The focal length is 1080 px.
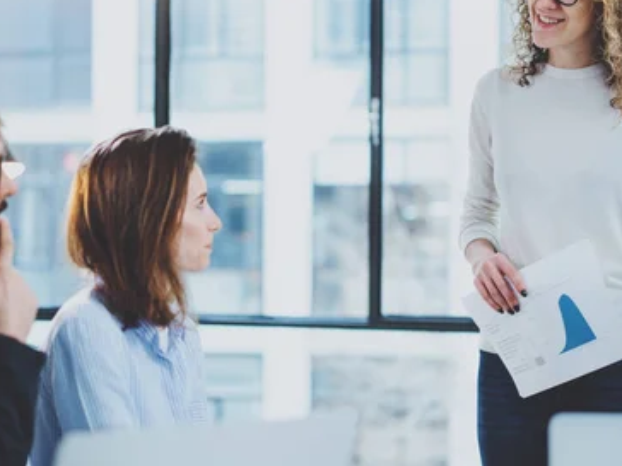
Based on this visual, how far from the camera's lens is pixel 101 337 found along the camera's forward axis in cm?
170

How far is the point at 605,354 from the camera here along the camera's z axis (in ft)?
6.60

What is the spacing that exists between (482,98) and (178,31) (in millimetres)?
1630

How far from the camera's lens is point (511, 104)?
2112 millimetres

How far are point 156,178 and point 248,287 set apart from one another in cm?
275

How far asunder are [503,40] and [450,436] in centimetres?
172

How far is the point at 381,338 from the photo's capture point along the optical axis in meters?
3.42

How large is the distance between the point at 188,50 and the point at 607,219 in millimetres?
2363

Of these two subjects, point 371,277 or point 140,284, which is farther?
point 371,277

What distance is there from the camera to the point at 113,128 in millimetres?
3873

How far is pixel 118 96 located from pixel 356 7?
988 mm

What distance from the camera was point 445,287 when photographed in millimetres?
4117

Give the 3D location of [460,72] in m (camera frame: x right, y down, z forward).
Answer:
(0.53, -0.56, 3.79)

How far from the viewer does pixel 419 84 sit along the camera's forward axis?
411 cm

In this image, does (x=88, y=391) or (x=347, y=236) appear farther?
(x=347, y=236)

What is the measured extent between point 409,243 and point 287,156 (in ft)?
1.81

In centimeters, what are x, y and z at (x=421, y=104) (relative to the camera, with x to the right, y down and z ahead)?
(40, -47, 396)

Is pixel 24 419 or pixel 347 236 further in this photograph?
pixel 347 236

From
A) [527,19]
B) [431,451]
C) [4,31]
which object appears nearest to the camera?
[527,19]

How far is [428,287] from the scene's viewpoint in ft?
12.9

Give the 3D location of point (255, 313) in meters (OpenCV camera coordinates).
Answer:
(-0.18, 0.25, 3.43)

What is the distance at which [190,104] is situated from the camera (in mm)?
3593

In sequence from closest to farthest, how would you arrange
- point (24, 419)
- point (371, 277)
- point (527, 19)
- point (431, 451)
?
point (24, 419), point (527, 19), point (371, 277), point (431, 451)
